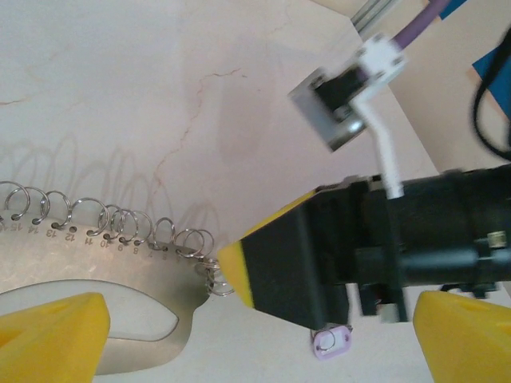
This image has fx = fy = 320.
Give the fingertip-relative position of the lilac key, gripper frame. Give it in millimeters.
66 to the right, 166 down, 120 forward
